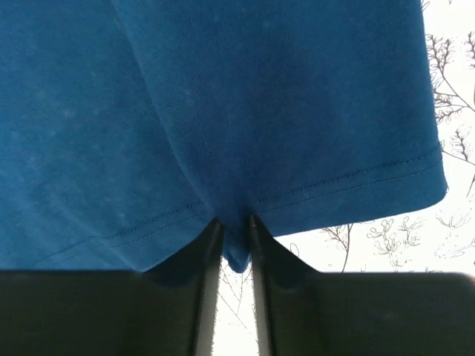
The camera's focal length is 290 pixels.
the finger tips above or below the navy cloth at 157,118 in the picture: below
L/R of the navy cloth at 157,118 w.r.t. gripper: left
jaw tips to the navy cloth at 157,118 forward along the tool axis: 19 mm
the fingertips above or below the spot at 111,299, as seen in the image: above
